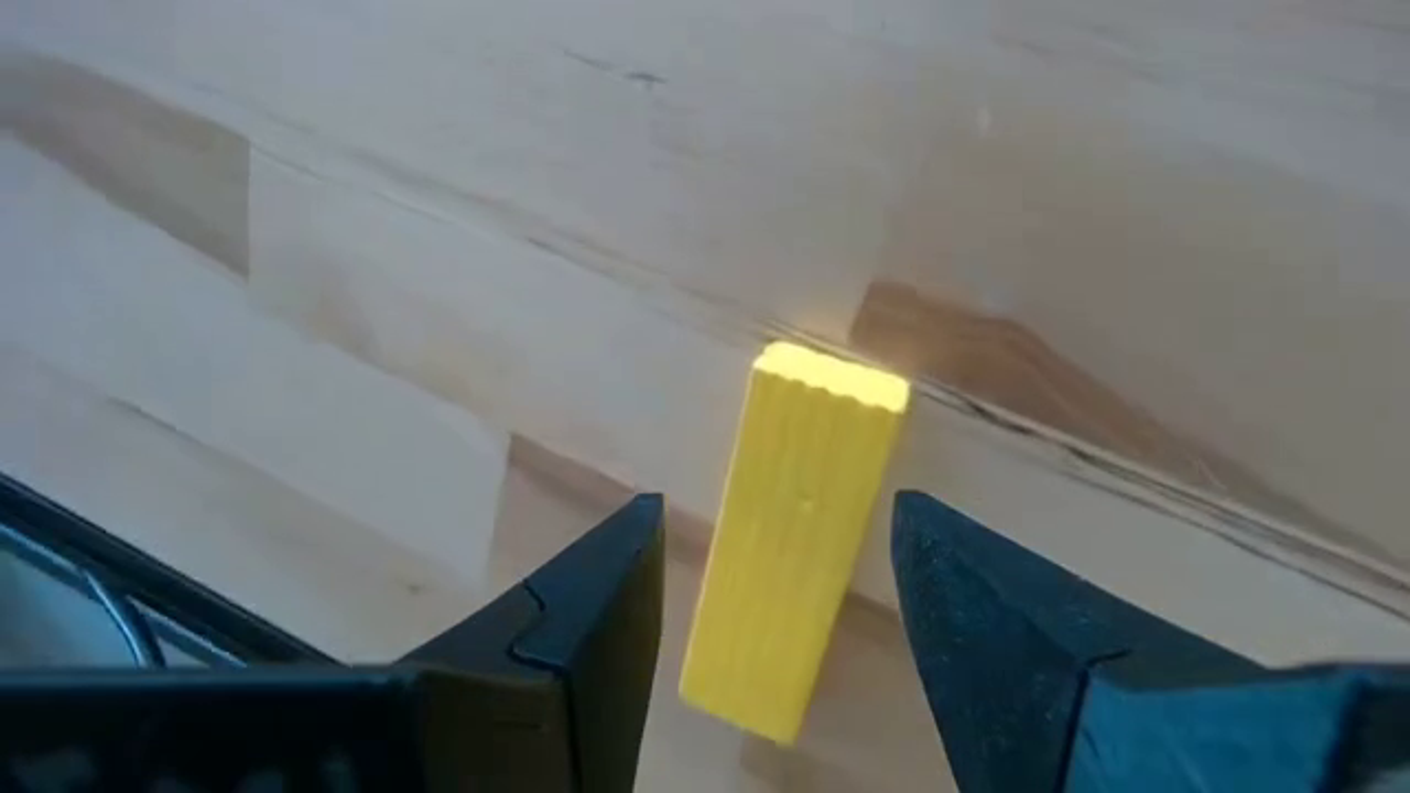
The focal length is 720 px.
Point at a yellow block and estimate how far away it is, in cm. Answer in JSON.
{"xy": [825, 406], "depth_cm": 10.8}
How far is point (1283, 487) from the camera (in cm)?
10.5
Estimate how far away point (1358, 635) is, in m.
0.11
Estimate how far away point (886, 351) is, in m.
0.12
